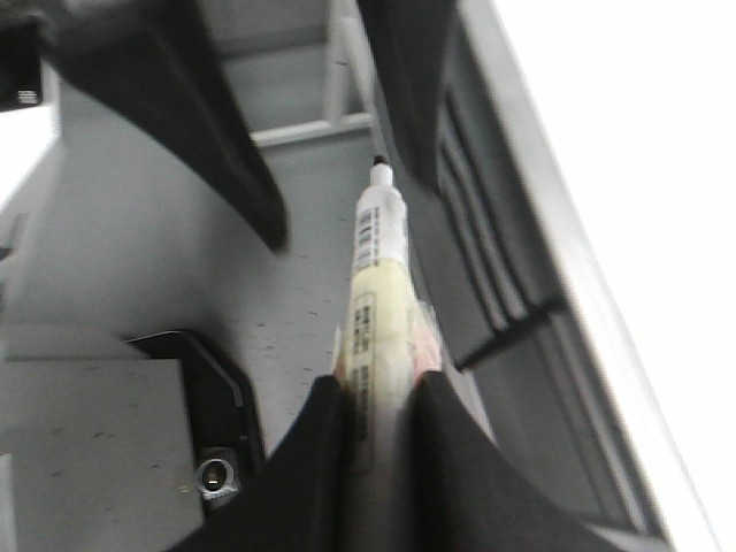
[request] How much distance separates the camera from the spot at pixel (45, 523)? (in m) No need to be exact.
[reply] 0.50 meters
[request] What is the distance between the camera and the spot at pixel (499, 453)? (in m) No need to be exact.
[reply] 0.08 meters
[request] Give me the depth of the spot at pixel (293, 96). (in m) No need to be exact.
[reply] 1.28 meters
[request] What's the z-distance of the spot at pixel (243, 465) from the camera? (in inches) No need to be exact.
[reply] 35 inches
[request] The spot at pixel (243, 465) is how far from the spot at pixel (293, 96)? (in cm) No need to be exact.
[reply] 80 centimeters
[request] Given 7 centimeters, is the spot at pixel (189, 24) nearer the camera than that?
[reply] no
